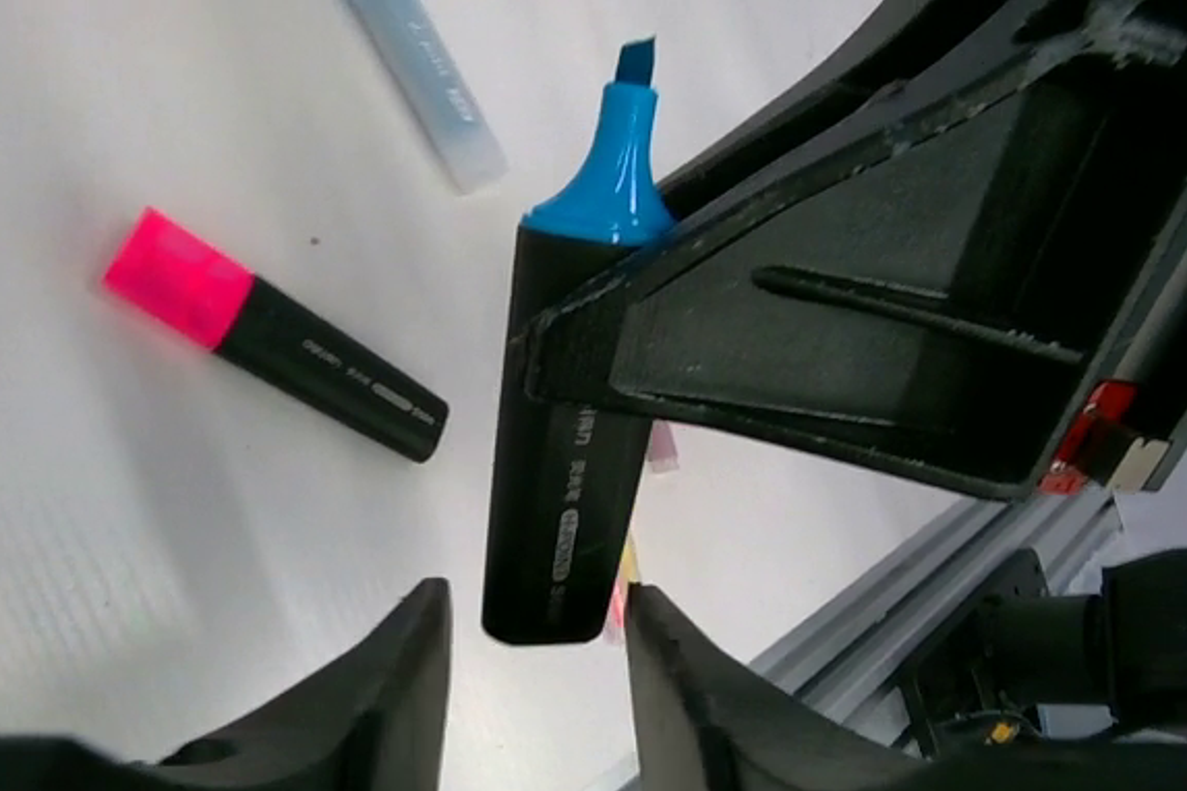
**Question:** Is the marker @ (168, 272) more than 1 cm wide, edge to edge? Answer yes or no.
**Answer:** Yes.

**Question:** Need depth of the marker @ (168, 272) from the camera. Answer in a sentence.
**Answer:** Relative to the camera, the marker @ (168, 272) sits at a depth of 21.4 cm.

